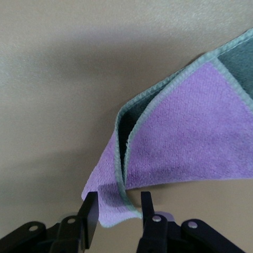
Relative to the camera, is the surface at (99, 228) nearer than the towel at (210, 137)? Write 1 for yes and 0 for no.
0
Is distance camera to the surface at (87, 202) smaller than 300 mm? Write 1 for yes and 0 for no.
1
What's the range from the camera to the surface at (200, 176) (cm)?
16.9 cm
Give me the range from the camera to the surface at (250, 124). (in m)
0.145 m
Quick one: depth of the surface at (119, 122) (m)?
0.163 m
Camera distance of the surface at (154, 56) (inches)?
5.8 in
